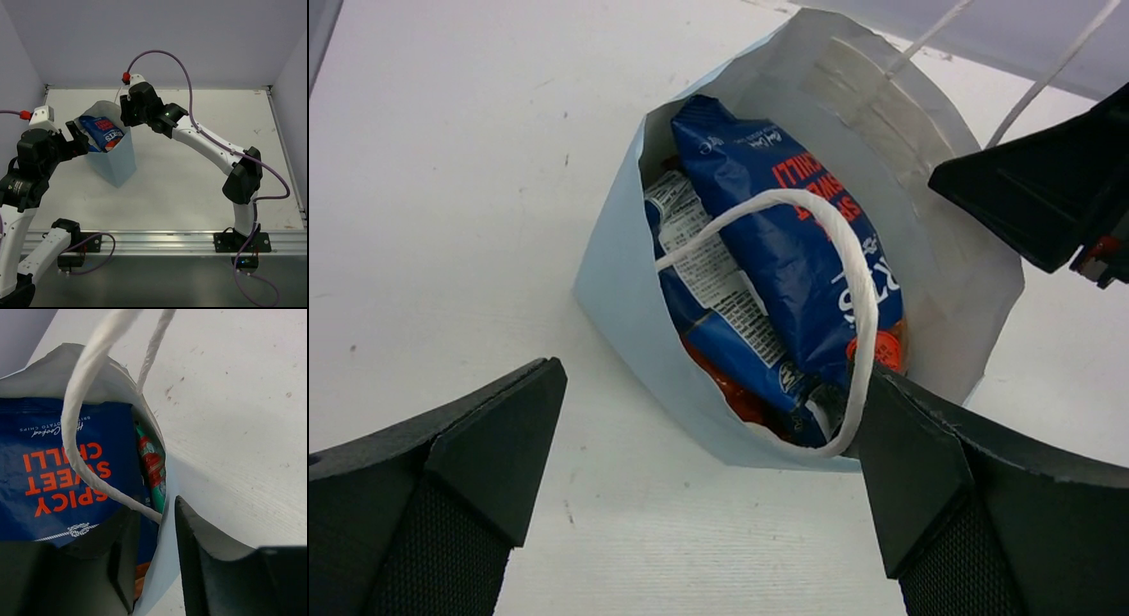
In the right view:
[request] Find the distance between the blue-white packet at pixel (693,276) and the camera. Answer in cm.
[reply] In camera coordinates, the blue-white packet at pixel (693,276) has a depth of 25.6cm.
[request] Is the point at (485,418) nearer to the point the photo was taken from than the point at (745,389)? Reply YES or NO.
[reply] YES
[request] Depth of the point at (984,124) from the viewer? Answer in cm.
[reply] Looking through the camera, the point at (984,124) is about 63.4cm away.
[request] How far off is the point at (927,212) from whoever took this picture? Answer in cm.
[reply] The z-distance from the camera to the point at (927,212) is 28.1cm.
